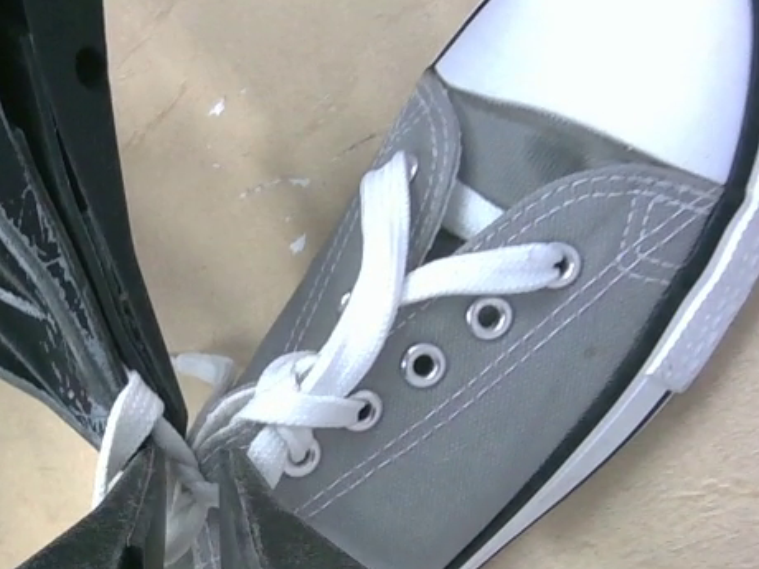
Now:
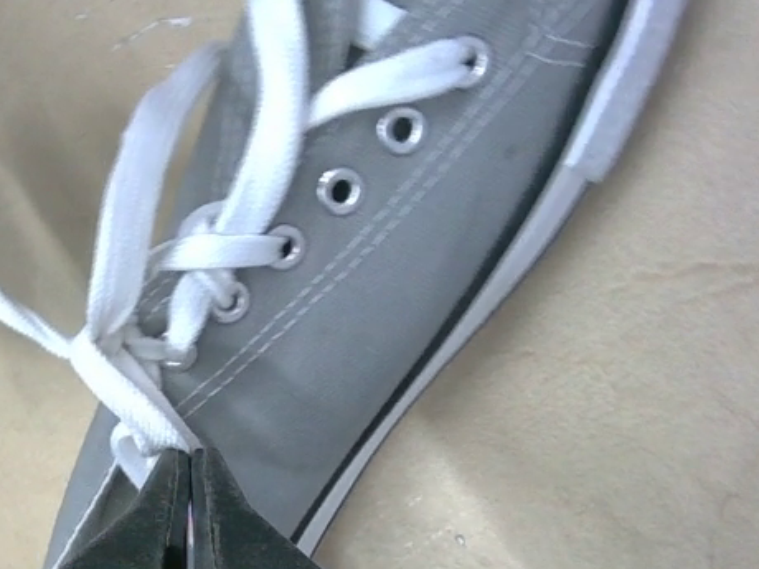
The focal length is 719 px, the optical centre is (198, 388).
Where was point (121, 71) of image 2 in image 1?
[243, 217]
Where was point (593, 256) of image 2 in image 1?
[664, 459]
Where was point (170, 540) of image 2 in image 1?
on the gripper
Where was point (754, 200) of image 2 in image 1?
out of view
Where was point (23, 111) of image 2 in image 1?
[156, 238]
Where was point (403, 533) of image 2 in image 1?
out of view
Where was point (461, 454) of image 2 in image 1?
out of view
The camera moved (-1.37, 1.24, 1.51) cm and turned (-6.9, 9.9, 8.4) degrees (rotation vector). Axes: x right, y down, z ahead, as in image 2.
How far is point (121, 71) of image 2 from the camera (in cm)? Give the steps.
Same point in image 1: (243, 217)
Lens distortion: small
Corrected for the turn = (243, 217) rotated by (6.9, -9.9, -8.4) degrees = (85, 125)
Disparity in y = 125 - 71 = 54 px
Pixels from centre = 125 - 388 = -263 px
Depth = (focal length × move down - pixels from centre × move ahead) / disparity = (719 × 1.24 - (-263) × 1.51) / 54 = (891.56 - (-397.13)) / 54 = 1288.69 / 54 = 23.9 cm
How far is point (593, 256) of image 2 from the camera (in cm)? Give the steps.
Same point in image 1: (664, 459)
Lens distortion: small
Corrected for the turn = (664, 459) rotated by (6.9, -9.9, -8.4) degrees = (503, 316)
Disparity in x = 503 - 593 = -90 px
Pixels from centre = 503 - 198 = 305 px
Depth = (focal length × move right - pixels from centre × move ahead) / disparity = (719 × (-1.37) - 305 × 1.51) / (-90) = (-985.03 - 460.55) / (-90) = -1445.58 / (-90) = 16.1 cm
